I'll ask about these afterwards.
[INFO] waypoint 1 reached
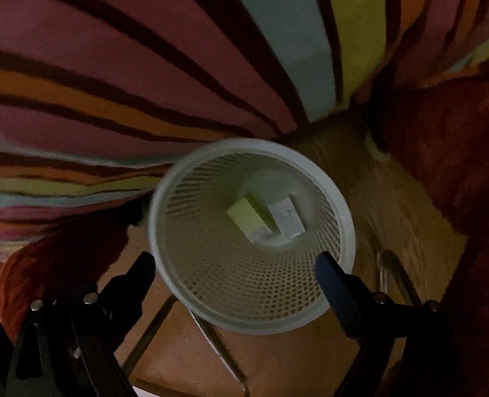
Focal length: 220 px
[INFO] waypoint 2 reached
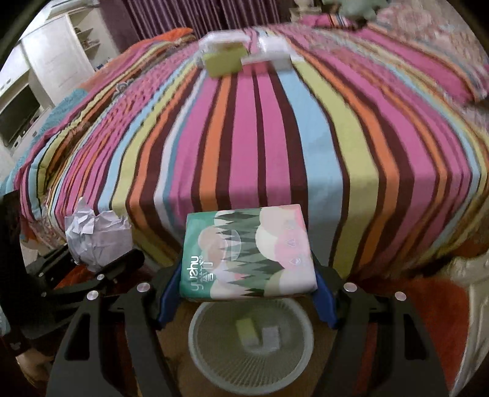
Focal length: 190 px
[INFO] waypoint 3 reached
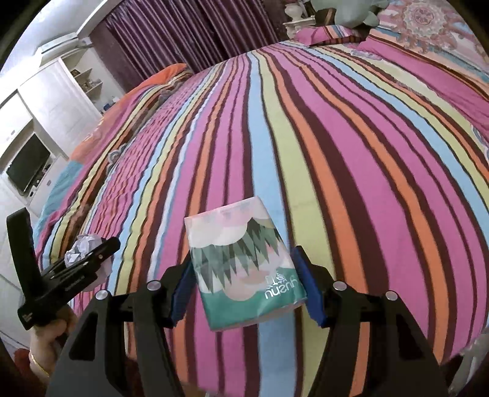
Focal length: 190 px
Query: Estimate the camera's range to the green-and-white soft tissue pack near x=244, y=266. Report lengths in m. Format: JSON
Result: {"answer_m": 0.094}
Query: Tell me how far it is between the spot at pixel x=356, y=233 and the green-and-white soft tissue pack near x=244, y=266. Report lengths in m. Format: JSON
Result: {"answer_m": 0.113}
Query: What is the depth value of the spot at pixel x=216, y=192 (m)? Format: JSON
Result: {"answer_m": 0.249}
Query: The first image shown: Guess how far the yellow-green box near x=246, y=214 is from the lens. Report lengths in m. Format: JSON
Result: {"answer_m": 0.397}
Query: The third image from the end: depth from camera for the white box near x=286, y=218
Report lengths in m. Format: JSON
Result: {"answer_m": 0.384}
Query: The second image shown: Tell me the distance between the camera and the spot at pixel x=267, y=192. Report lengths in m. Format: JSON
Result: {"answer_m": 0.153}
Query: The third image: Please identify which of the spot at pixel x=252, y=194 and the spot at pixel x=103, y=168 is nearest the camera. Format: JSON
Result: {"answer": "spot at pixel x=252, y=194"}
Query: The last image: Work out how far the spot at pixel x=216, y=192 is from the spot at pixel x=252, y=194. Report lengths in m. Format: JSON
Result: {"answer_m": 0.055}
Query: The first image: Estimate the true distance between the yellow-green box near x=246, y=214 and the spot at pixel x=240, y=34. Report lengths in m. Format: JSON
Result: {"answer_m": 0.333}
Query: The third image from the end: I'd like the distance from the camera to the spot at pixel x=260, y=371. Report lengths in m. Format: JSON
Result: {"answer_m": 0.526}
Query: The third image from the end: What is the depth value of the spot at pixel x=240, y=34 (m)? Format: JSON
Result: {"answer_m": 0.082}
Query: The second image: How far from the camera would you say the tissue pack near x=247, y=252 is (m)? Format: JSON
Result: {"answer_m": 0.093}
